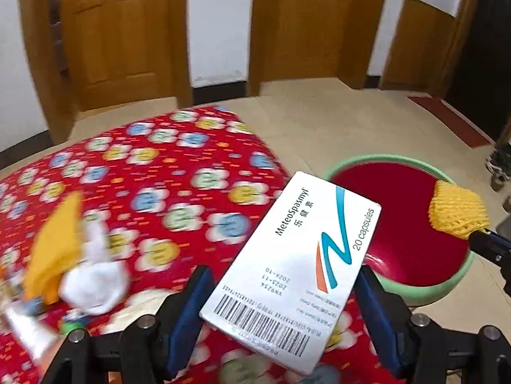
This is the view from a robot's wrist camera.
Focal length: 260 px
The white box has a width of 47mm.
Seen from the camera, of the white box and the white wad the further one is the white wad.
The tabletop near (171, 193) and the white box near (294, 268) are 213mm apart.
